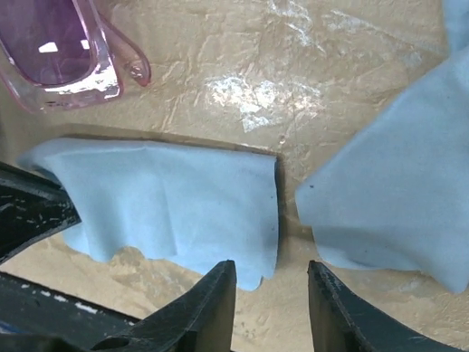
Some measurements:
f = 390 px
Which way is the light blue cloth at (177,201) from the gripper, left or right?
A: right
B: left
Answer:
B
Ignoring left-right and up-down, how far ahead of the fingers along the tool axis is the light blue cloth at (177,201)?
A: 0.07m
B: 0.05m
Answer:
B
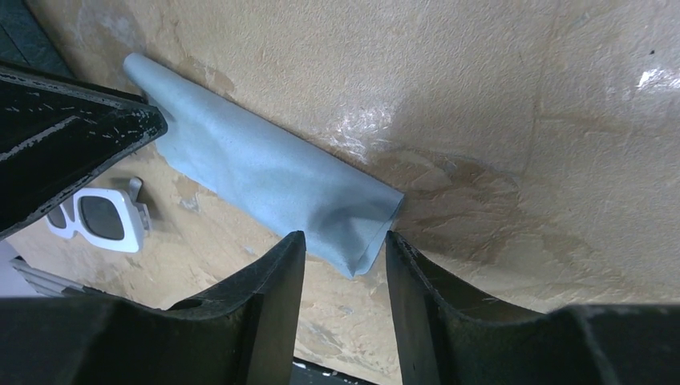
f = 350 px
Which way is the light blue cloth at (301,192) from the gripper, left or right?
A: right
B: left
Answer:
B
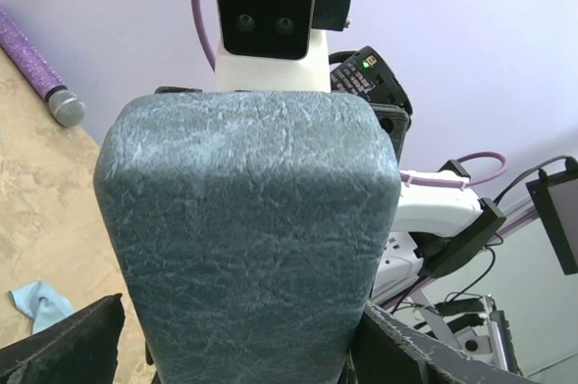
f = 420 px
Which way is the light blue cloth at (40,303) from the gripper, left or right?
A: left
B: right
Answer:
A
